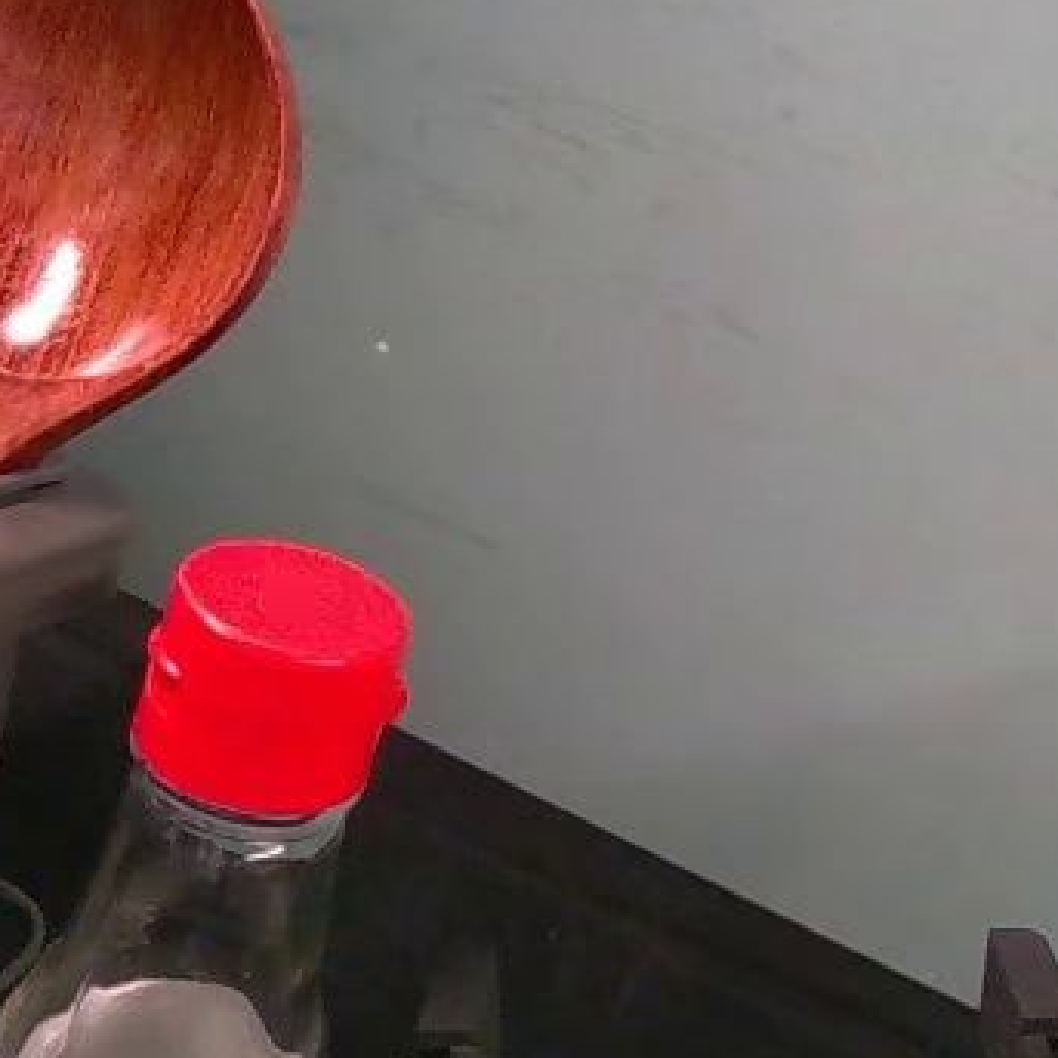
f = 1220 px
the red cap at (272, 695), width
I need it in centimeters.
2.9 centimeters
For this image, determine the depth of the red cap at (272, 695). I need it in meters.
0.132 meters
